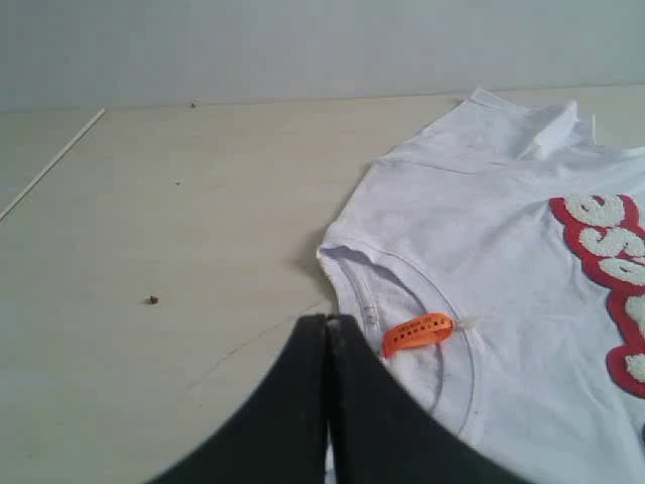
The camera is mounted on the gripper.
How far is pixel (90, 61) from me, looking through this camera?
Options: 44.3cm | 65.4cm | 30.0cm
65.4cm
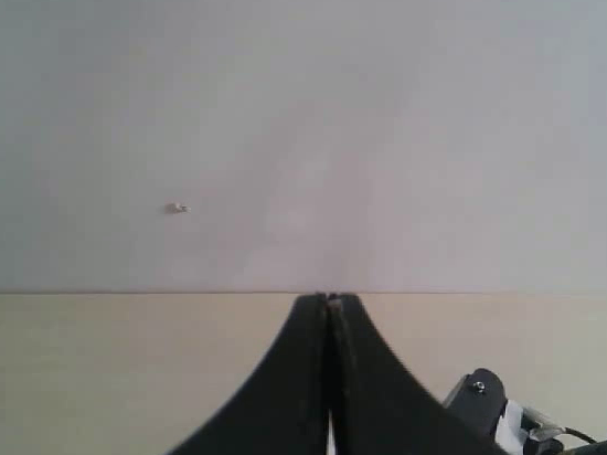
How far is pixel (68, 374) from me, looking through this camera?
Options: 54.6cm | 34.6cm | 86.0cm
54.6cm
